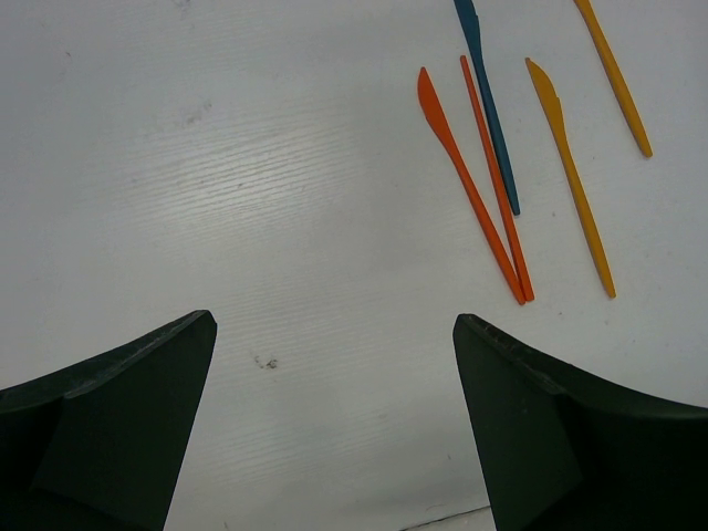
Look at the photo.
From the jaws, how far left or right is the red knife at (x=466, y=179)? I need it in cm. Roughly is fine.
right by 9 cm
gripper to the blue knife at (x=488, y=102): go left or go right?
right
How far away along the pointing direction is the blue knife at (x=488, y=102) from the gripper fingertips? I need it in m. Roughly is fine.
roughly 0.21 m
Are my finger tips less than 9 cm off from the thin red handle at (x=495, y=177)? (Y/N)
N
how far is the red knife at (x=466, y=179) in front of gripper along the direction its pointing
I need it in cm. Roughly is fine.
roughly 17 cm
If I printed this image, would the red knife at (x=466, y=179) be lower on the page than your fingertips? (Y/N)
N
